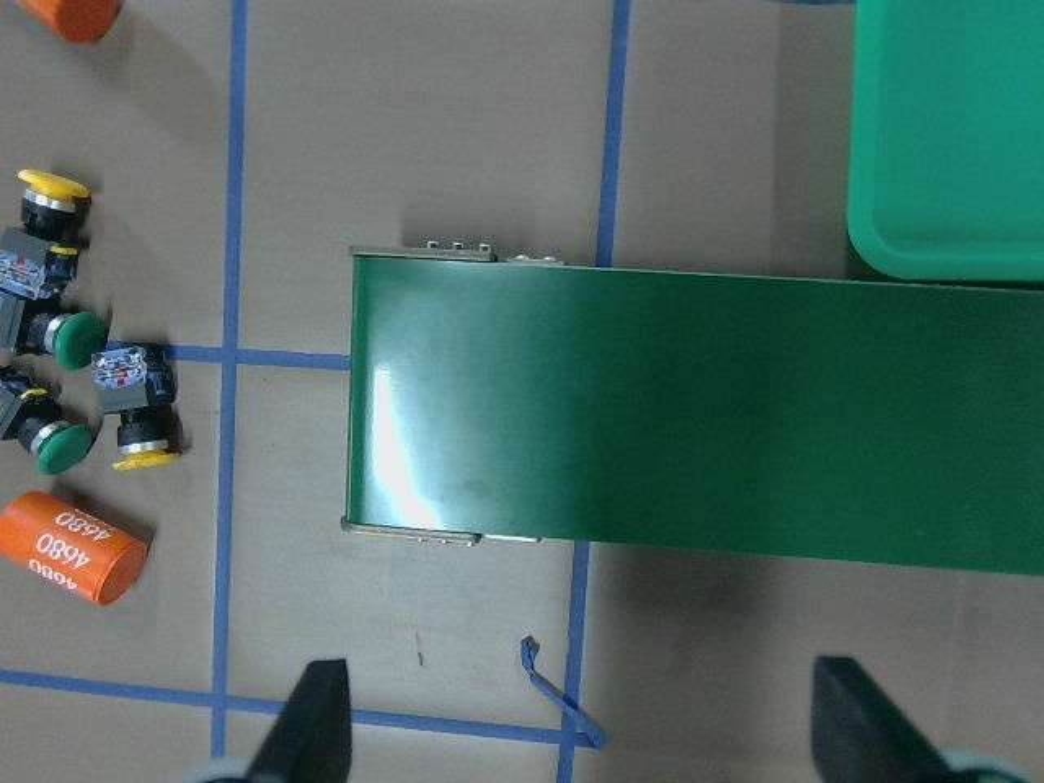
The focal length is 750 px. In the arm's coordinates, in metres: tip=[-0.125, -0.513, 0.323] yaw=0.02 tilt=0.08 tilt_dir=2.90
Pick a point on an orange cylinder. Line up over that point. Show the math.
Orange cylinder: at (85, 555)
Where the gripper would land: (586, 461)
Gap right in the picture ≈ -0.311 m
Gap up in the picture ≈ -0.067 m
Picture right, in the arm's axes = (cos(yaw), sin(yaw)) = (cos(0.02), sin(0.02)) = (1.000, 0.020)
Picture up, in the arm's axes = (-sin(yaw), cos(yaw)) = (-0.020, 1.000)
Move = gap right × picture right + gap up × picture up = -0.311 × (1.000, 0.020) + (-0.067) × (-0.020, 1.000) = (-0.310, -0.073) m
Target = tip + move = (-0.125, -0.513) + (-0.310, -0.073) = (-0.435, -0.586) m
Length of the move = √((-0.310)² + (-0.073)²) = 0.318 m
Lined up to begin with (within 0.02 m)? 0.318 ≥ 0.02, so no
